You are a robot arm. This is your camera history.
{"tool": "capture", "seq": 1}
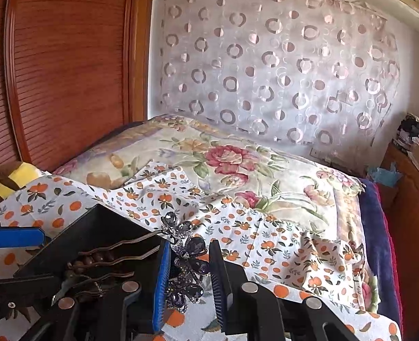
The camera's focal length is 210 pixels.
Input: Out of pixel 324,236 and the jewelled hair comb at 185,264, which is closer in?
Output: jewelled hair comb at 185,264
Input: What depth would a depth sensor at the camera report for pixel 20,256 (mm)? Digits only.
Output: 175
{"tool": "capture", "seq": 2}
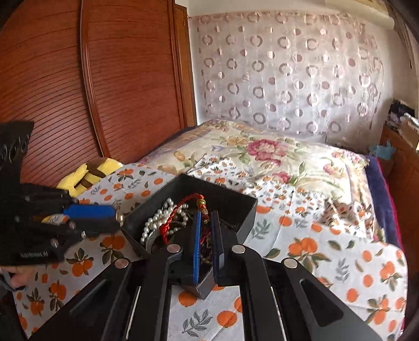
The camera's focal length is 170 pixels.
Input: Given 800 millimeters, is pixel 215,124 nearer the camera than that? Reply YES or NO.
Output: NO
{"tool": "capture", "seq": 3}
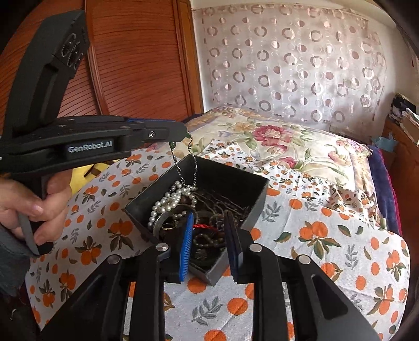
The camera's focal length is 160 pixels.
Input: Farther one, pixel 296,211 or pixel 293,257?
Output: pixel 296,211
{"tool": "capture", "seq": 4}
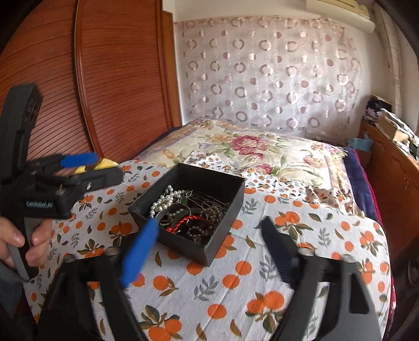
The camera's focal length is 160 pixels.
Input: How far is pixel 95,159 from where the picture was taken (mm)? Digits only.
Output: 194
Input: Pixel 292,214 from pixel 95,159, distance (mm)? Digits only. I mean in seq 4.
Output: 322
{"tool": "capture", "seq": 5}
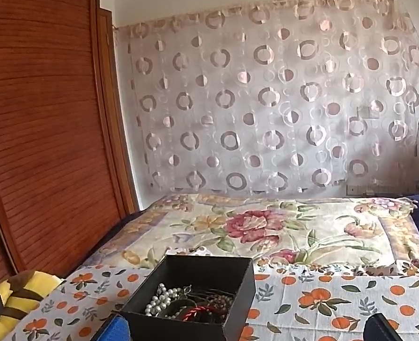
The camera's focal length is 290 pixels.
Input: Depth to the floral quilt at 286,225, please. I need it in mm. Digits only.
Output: 1165
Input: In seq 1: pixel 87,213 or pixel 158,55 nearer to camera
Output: pixel 87,213
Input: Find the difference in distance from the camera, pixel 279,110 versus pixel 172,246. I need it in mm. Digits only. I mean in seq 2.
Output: 1664
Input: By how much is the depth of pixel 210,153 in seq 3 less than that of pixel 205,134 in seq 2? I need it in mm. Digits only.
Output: 384
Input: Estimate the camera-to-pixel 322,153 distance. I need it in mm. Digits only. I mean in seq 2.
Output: 925
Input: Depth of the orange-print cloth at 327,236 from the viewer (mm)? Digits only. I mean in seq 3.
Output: 161
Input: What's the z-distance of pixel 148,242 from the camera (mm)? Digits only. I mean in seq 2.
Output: 190
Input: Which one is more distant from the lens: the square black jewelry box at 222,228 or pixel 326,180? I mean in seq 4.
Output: pixel 326,180
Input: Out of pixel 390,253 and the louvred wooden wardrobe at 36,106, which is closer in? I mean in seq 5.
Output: pixel 390,253
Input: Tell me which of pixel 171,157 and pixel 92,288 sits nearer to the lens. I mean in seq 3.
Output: pixel 92,288
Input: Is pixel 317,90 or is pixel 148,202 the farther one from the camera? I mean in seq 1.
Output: pixel 317,90
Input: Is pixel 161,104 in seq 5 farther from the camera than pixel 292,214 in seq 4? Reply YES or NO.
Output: YES
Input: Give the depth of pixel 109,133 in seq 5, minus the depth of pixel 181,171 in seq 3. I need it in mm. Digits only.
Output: 1189
